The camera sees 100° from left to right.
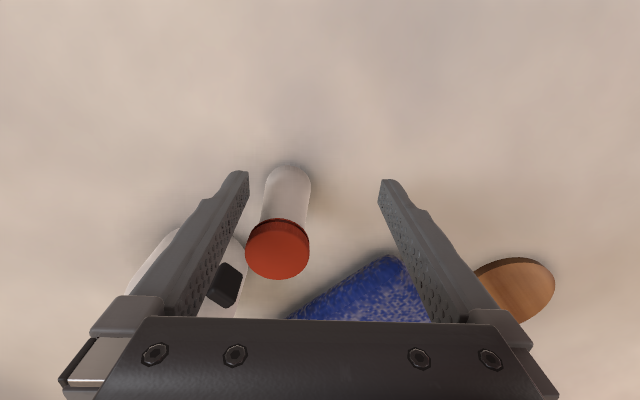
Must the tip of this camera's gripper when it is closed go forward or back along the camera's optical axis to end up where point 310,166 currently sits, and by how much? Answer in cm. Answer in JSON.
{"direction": "forward", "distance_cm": 4.5}

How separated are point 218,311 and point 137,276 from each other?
6.0 centimetres

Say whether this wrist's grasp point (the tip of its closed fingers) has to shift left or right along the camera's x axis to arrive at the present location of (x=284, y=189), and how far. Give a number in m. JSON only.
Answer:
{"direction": "left", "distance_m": 0.020}

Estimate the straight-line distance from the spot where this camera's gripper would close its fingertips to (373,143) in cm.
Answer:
6.8

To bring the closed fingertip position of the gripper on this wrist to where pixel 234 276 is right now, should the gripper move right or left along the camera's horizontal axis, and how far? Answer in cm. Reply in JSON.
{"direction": "left", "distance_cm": 5.3}

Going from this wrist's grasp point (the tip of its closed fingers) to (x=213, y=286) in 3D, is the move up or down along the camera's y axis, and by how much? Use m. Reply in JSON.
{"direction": "down", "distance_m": 0.059}

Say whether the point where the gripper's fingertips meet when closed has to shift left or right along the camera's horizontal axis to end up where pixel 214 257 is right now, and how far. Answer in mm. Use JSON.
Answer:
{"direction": "left", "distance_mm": 38}

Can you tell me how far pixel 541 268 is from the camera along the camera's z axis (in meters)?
0.261

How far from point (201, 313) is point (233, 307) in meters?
0.030

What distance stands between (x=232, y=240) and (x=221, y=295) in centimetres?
7.9

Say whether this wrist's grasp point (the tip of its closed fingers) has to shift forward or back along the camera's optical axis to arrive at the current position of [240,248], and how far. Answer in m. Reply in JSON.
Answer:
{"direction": "forward", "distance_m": 0.069}

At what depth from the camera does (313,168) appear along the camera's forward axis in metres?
0.214

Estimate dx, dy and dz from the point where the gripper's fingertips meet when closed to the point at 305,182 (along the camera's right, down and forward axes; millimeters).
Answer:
(-8, -5, 32)

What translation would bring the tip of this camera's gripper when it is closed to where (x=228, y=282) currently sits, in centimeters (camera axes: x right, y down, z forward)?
(-5.4, 6.0, 0.0)

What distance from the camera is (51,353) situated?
0.310 metres

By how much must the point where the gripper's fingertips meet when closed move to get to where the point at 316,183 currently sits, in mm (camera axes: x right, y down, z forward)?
(0, -6, 52)

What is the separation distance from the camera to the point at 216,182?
0.711 ft

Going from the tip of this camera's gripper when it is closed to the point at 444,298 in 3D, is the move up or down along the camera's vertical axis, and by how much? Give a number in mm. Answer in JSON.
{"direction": "down", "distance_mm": 40}

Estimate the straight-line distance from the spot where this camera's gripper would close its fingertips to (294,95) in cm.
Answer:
7.0

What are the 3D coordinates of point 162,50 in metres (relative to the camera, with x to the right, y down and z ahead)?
(-0.101, -0.096, 0.172)
